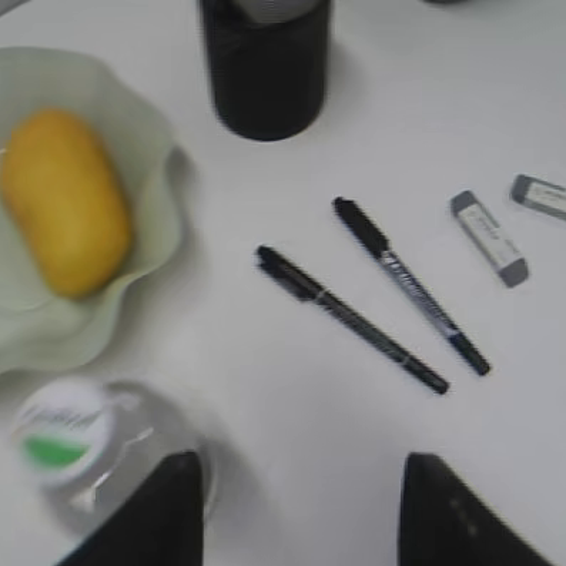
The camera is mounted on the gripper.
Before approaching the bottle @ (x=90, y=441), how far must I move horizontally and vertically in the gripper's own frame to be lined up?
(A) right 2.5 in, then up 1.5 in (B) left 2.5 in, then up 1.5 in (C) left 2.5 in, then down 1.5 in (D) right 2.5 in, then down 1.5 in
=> C
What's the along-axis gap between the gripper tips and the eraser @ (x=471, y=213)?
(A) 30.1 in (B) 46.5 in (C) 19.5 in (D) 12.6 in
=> D
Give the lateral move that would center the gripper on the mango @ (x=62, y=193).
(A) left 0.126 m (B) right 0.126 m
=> A
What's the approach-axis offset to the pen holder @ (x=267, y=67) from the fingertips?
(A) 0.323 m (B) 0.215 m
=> A
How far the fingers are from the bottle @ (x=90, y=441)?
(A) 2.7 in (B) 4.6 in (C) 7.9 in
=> B
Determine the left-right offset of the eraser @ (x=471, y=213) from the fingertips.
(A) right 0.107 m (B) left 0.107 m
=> A
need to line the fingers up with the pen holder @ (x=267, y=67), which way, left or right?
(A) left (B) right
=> A
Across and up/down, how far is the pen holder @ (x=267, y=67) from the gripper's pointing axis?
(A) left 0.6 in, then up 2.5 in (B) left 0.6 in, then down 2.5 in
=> A
